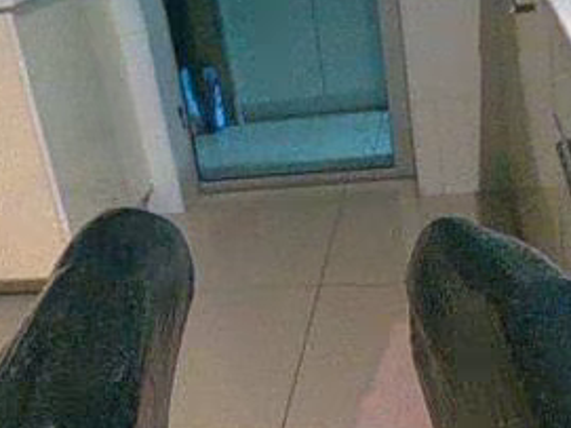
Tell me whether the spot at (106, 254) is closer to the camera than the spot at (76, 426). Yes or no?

No

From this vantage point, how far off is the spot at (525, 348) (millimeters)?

Seen from the camera, the spot at (525, 348) lies at a depth of 72 millimetres.

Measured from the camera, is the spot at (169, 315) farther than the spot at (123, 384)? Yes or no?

Yes

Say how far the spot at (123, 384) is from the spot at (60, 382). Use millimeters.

A string stretched from the spot at (123, 384) to the spot at (60, 382) would measure 5 millimetres.

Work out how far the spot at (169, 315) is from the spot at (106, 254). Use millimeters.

The distance from the spot at (169, 315) to the spot at (106, 254) is 9 millimetres.

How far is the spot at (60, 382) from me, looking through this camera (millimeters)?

Measured from the camera, the spot at (60, 382) is 66 millimetres away.

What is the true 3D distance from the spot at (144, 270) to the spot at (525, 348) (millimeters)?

A straight line from the spot at (144, 270) to the spot at (525, 348) would be 36 millimetres long.

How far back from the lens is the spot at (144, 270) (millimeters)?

The depth of the spot at (144, 270) is 83 millimetres.

